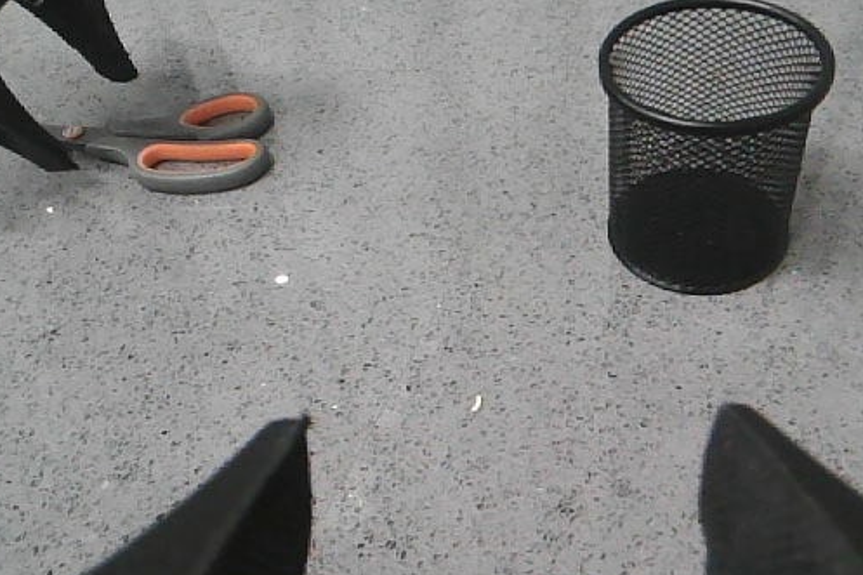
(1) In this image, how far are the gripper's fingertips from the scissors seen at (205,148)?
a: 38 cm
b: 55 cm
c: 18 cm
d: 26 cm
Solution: a
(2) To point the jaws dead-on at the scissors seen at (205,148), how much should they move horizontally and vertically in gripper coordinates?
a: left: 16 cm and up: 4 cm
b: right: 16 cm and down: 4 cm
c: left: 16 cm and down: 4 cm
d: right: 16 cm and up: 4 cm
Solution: c
